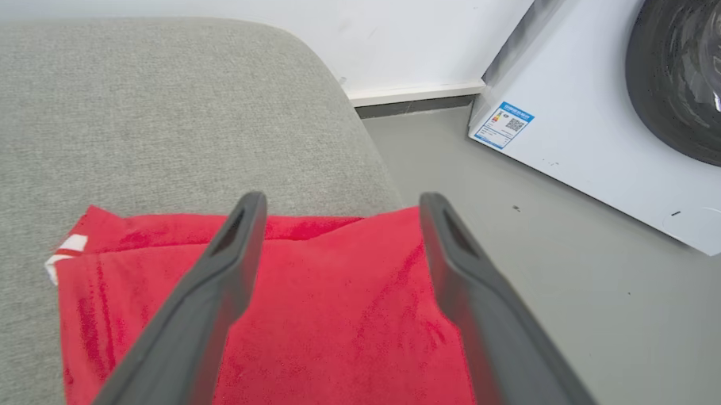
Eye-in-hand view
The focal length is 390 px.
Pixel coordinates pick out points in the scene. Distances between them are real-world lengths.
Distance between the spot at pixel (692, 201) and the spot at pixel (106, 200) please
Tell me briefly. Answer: Straight line: 105.5 cm.
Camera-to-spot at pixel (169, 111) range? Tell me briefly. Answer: Depth: 25.3 cm.
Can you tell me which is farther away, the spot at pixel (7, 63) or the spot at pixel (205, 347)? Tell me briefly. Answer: The spot at pixel (7, 63), it's more distant.
